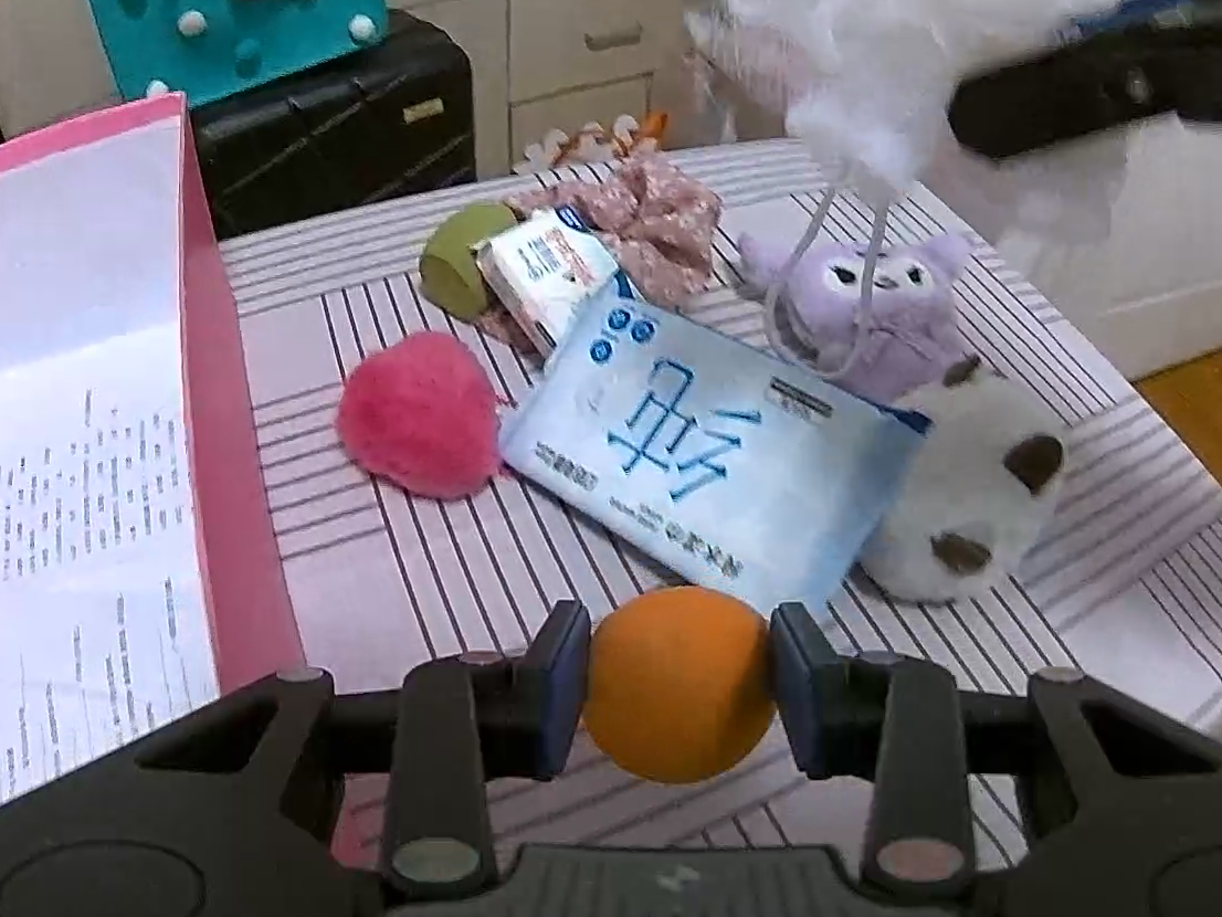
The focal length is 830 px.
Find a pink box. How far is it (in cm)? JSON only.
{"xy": [22, 482], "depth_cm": 24.9}
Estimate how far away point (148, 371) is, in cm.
29.2
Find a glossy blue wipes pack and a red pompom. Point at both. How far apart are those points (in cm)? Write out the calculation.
Glossy blue wipes pack: pixel (752, 477), depth ≈ 24.8 cm
Red pompom: pixel (421, 408), depth ≈ 25.8 cm
Difference in the image plane ≈ 10.7 cm
Depth difference = 25.8 - 24.8 = 1.0 cm
Distance = √(difference in the image plane² + depth difference²) = √(10.7² + 1.0²) = 10.7 cm
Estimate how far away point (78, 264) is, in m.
0.27
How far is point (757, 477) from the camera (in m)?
0.25
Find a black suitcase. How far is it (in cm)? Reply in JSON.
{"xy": [378, 123], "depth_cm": 78.4}
